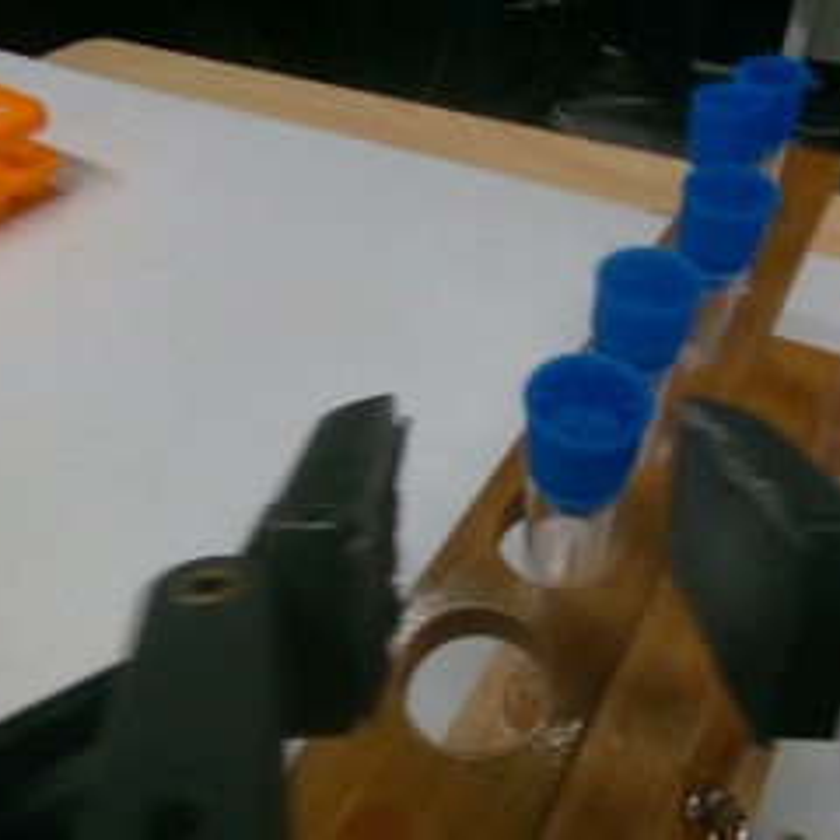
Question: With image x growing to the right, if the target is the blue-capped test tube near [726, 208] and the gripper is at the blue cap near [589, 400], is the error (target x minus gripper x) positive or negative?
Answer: Positive

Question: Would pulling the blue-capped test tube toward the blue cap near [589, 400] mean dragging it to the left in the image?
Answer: Yes

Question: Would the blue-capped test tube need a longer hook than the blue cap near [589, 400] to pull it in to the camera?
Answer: Yes

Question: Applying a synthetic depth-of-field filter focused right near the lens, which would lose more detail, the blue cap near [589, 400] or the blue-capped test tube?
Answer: The blue-capped test tube

